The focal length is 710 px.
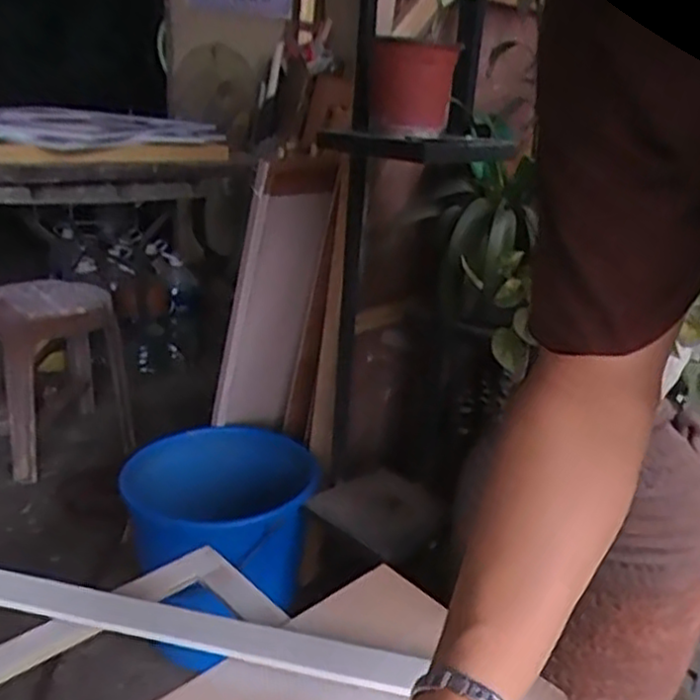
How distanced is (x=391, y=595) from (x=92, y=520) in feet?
3.991

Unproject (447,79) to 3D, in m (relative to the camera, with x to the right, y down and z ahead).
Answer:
(0.130, -0.360, 0.949)

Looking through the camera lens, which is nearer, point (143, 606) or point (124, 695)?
point (143, 606)

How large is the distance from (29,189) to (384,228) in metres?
1.227

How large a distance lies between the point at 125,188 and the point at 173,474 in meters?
1.165

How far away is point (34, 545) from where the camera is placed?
1.634 metres

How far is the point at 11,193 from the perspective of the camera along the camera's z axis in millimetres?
1981

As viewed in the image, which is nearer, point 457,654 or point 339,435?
point 457,654

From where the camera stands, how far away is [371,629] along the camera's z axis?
2.389 feet

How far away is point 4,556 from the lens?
5.273 feet

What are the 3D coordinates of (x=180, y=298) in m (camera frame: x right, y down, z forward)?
(-0.607, -0.186, 2.547)

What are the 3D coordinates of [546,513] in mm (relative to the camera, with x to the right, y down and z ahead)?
(106, 89, 385)

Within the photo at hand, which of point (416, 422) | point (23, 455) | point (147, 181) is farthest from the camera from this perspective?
point (147, 181)

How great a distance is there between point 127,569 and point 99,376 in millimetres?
943

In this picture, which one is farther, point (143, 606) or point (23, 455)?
point (23, 455)

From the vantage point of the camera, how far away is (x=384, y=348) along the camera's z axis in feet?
4.830

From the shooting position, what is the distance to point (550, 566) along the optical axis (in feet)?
1.226

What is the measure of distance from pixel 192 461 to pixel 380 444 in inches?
15.30

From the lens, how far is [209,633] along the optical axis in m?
0.714

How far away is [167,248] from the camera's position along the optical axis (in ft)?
9.182

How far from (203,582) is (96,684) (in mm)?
601

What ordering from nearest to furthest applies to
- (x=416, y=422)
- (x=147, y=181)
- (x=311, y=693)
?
(x=311, y=693) < (x=416, y=422) < (x=147, y=181)

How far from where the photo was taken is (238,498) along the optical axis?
1.321 meters
